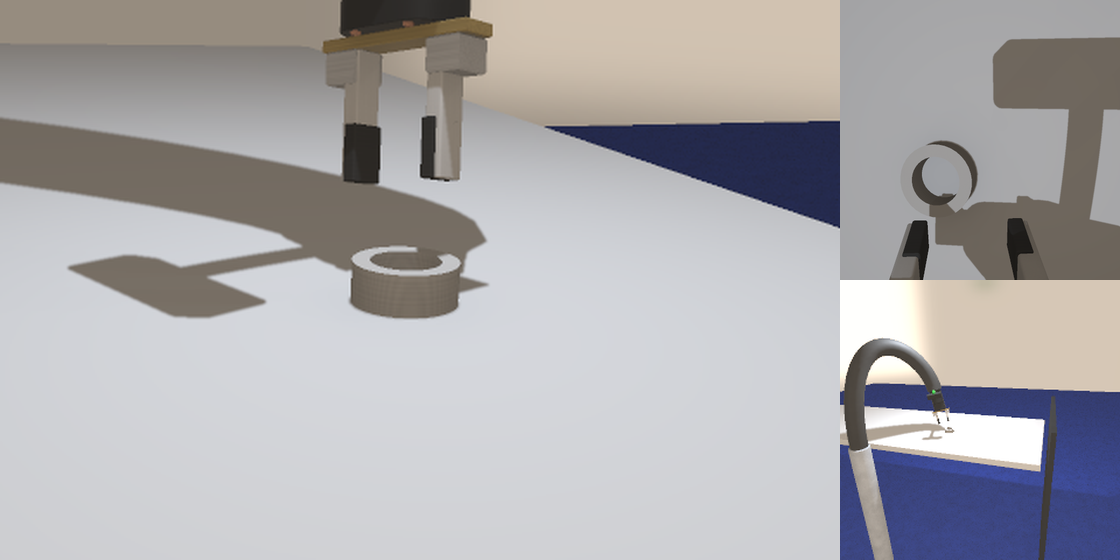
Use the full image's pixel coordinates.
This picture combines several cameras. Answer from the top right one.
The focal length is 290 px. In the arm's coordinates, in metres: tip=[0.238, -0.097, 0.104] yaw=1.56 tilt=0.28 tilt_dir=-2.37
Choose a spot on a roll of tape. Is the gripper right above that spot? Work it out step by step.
Roll of tape: at (921, 192)
Where the gripper would land: (981, 205)
Error right in the picture ≈ -0.039 m
Error up in the picture ≈ 0.012 m
Picture right, in the arm's axes = (cos(yaw), sin(yaw)) = (cos(1.56), sin(1.56)) = (0.011, 1.000)
Picture up, in the arm's axes = (-sin(yaw), cos(yaw)) = (-1.000, 0.011)
Move = error right · picture right + error up · picture up = -0.039 · (0.011, 1.000) + 0.012 · (-1.000, 0.011) = (-0.012, -0.039) m
Goal = tip + move = (0.238, -0.097) + (-0.012, -0.039) = (0.226, -0.136) m
Distance to move = √((-0.012)² + (-0.039)²) = 0.041 m
Lined up (within 0.02 m)? 0.041 ≥ 0.02, so no
